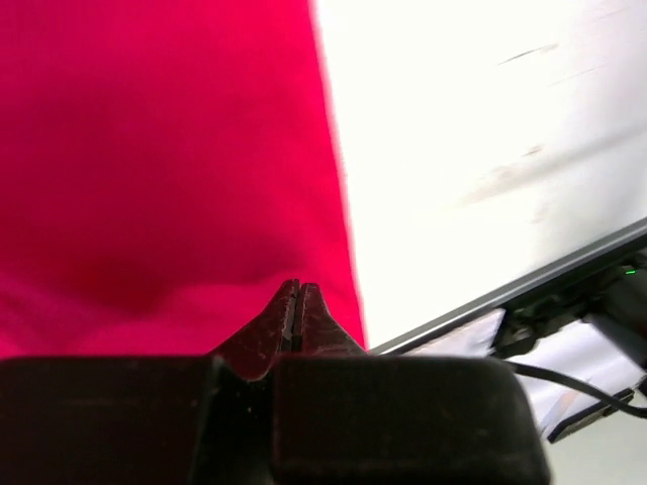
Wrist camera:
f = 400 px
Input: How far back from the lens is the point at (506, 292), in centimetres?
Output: 26.7 cm
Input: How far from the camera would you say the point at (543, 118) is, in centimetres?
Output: 17.2 cm
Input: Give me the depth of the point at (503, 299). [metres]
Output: 0.270 m
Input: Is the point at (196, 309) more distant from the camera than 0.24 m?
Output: nope
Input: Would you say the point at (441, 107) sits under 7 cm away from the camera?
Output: nope
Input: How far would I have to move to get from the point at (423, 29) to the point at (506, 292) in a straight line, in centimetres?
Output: 19.9 cm
